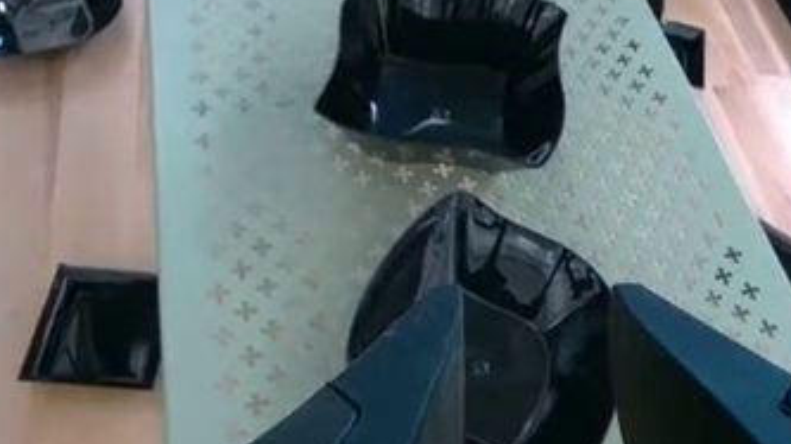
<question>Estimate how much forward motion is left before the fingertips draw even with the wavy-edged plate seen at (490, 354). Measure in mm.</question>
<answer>Still 115 millimeters.</answer>
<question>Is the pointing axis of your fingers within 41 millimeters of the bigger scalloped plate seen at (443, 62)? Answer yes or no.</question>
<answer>yes</answer>
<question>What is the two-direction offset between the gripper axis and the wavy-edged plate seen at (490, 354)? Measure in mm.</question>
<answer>It's 7 millimeters to the left and 76 millimeters down in the gripper's frame.</answer>
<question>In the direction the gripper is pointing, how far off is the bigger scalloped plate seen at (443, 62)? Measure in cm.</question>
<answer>I'd say 23.0 centimeters.</answer>
